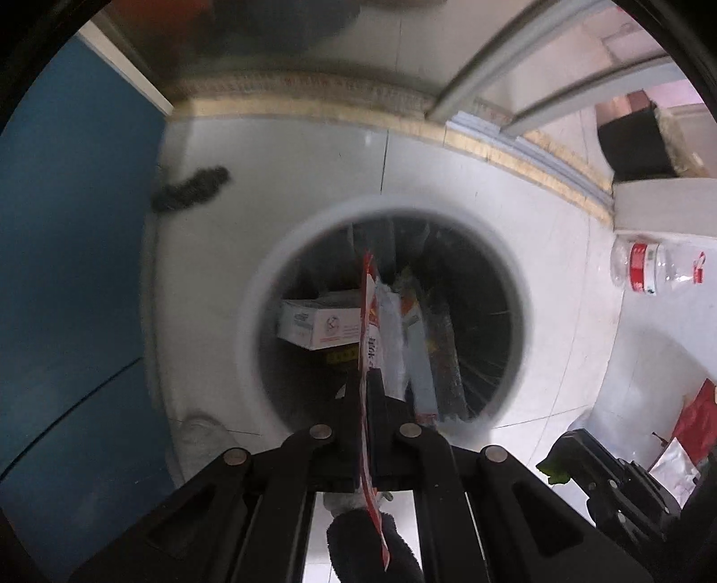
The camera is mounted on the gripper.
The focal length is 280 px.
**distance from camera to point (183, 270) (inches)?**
15.7

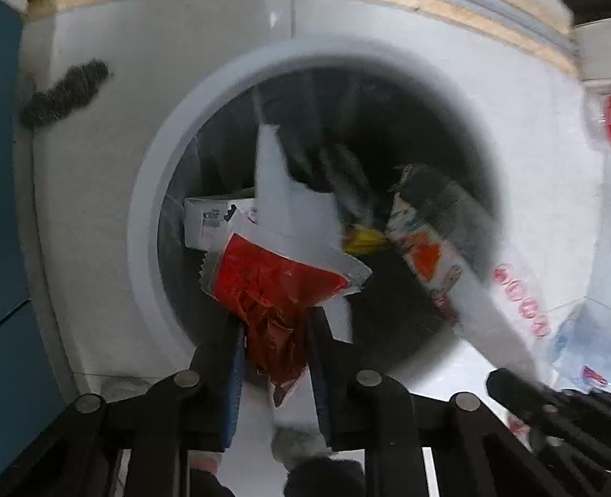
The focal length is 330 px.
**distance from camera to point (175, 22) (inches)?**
13.5

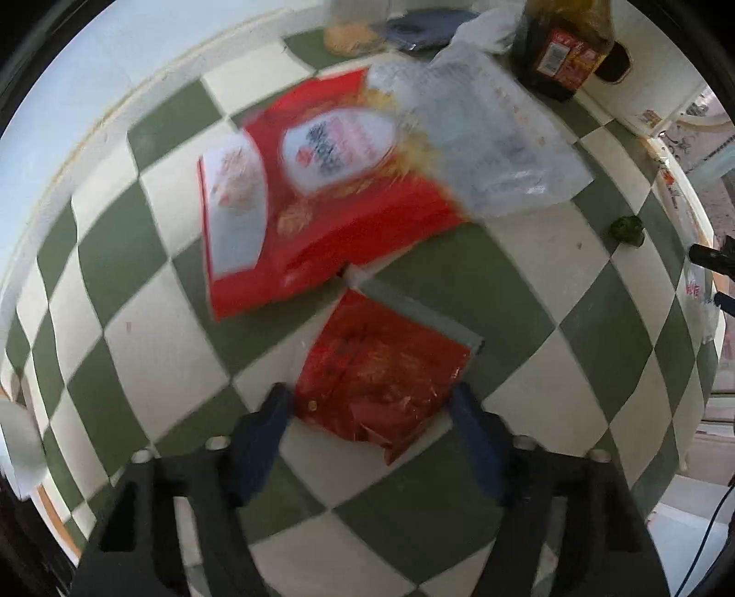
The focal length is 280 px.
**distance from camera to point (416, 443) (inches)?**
4.4

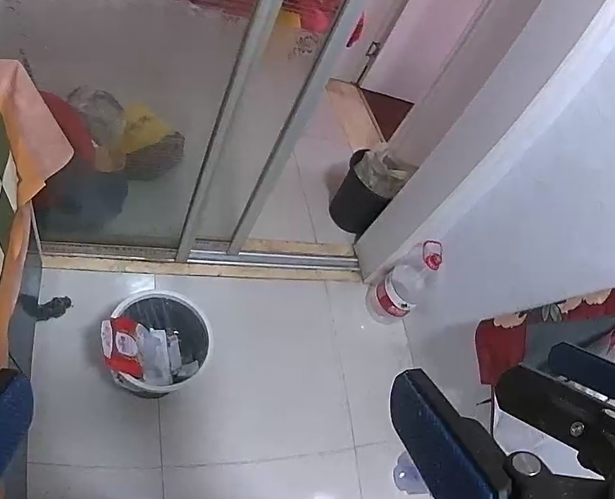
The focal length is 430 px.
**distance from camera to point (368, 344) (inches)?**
58.4

